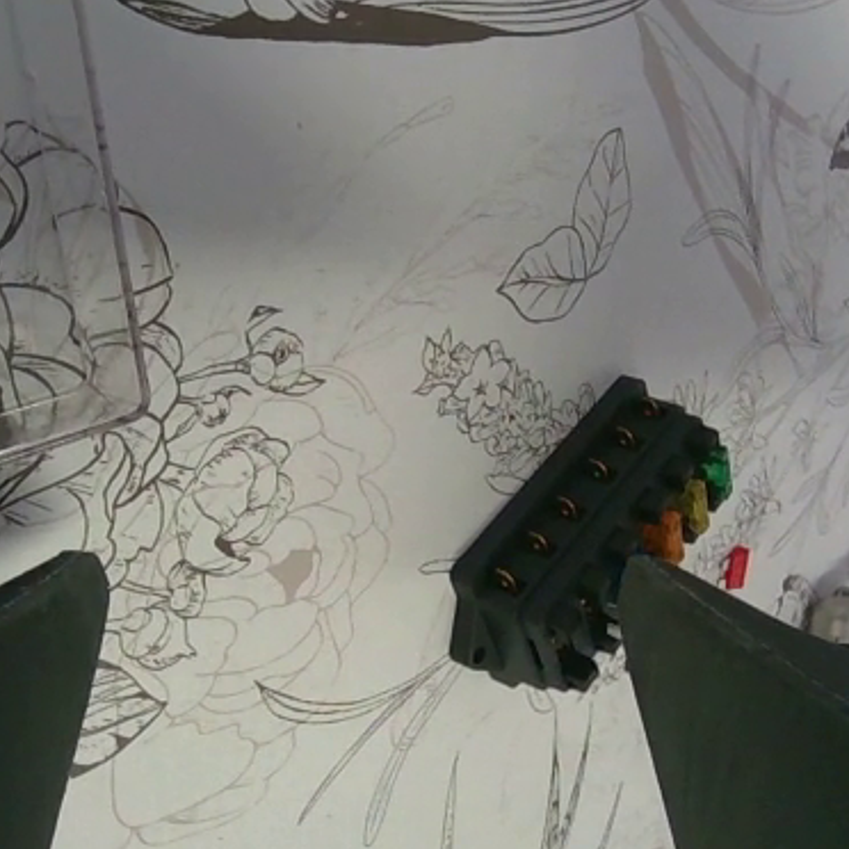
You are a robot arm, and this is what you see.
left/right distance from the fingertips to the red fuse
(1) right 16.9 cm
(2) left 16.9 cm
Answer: (1) right 16.9 cm
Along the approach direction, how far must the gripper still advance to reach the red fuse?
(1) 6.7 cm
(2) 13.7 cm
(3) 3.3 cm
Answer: (2) 13.7 cm
